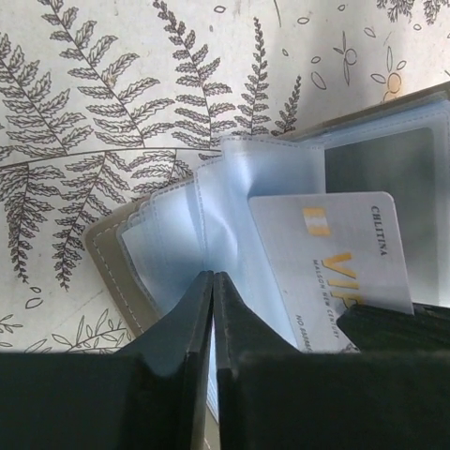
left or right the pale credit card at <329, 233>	right
